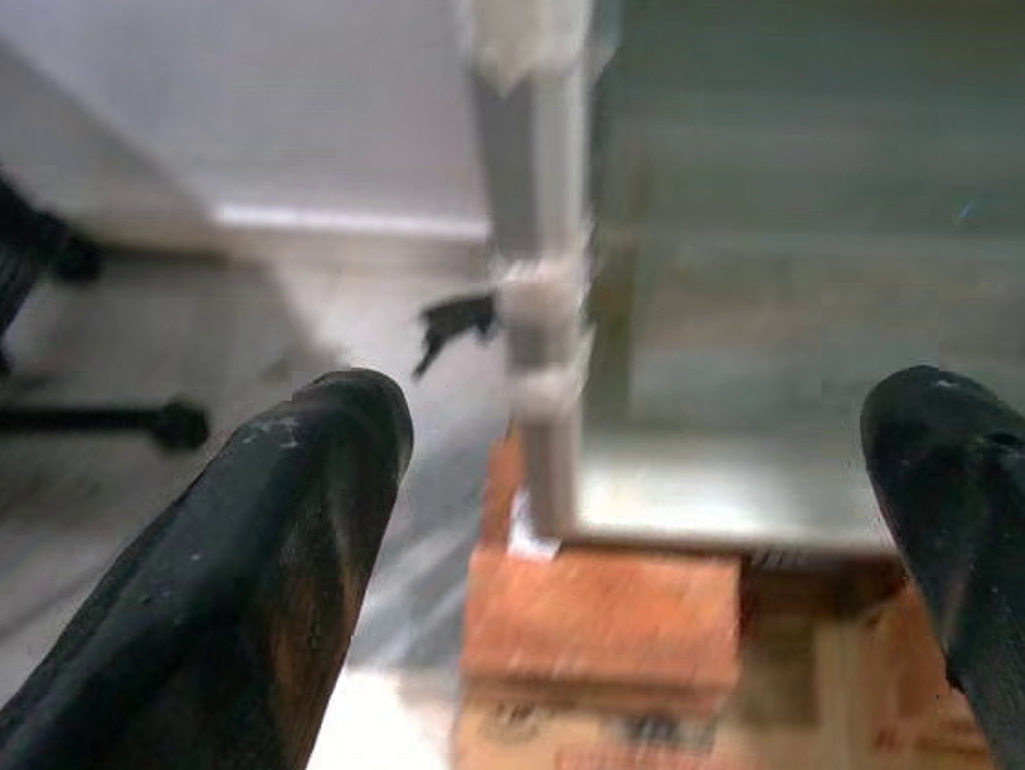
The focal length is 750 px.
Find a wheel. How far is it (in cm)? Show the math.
Location: (179, 427)
Endpoints: (180, 401), (180, 451)
Apparent size = 451 − 401 = 50 px
True size ≈ 5.5 cm
Depth = focal length × true size ÷ apparent size = 750 × 5.5 ÷ 50 = 82.5 cm
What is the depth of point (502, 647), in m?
0.549
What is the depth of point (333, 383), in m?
0.089
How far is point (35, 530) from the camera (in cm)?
79.9
